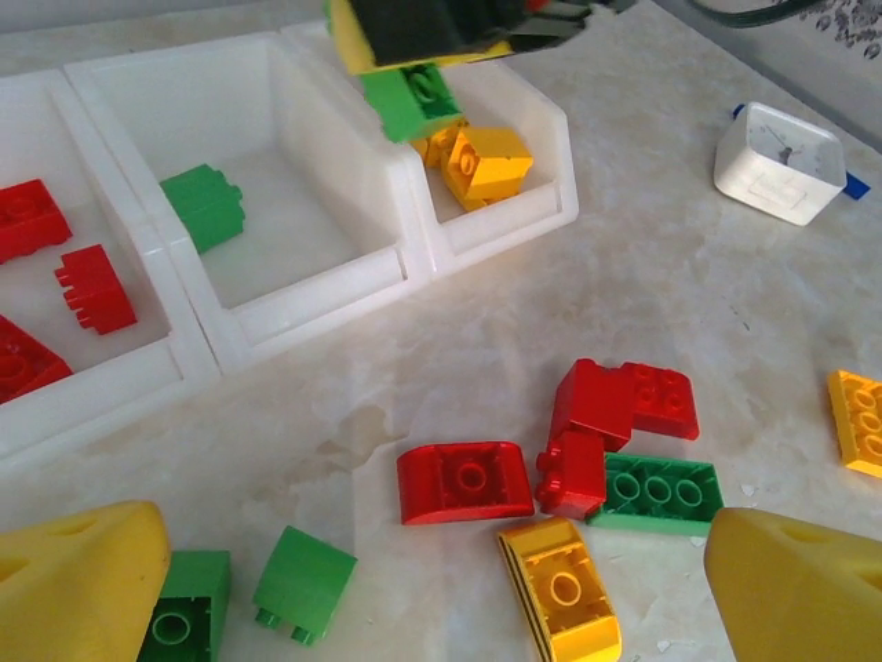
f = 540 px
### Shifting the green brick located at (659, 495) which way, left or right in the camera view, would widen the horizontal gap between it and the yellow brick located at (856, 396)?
Left.

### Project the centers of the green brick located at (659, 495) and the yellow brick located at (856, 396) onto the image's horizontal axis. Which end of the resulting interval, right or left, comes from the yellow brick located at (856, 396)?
Right.

